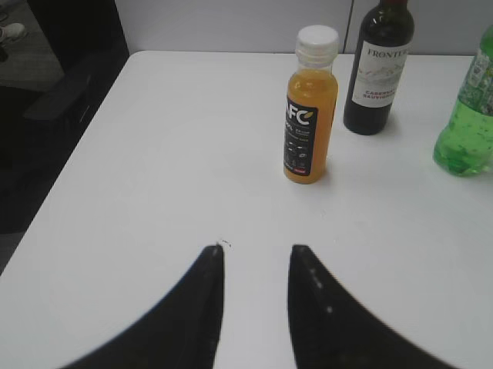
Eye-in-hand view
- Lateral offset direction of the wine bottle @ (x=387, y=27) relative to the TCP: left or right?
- Right, that's it.
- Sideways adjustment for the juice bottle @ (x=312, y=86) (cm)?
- About 5.8 cm to the right.
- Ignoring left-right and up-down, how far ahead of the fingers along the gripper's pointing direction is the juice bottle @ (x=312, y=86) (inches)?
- Roughly 11.0 in.
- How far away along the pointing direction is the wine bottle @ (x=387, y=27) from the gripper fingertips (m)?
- 0.350 m more.
